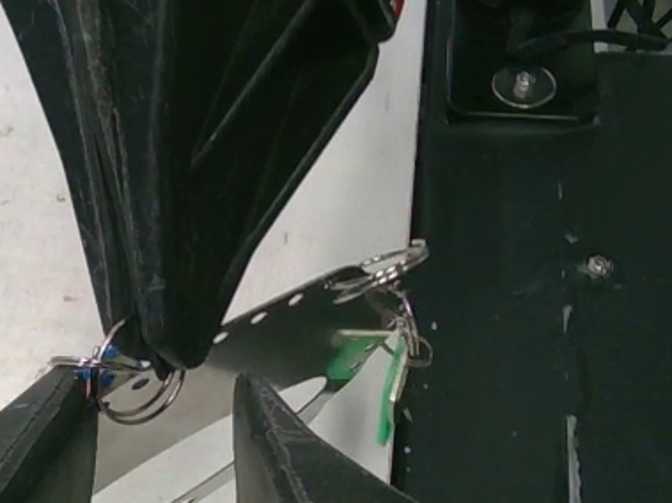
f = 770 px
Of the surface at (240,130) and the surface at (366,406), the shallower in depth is the surface at (240,130).
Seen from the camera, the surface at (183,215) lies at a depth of 14 centimetres.
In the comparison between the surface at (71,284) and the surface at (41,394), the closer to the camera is the surface at (41,394).
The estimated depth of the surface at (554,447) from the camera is 32 centimetres.
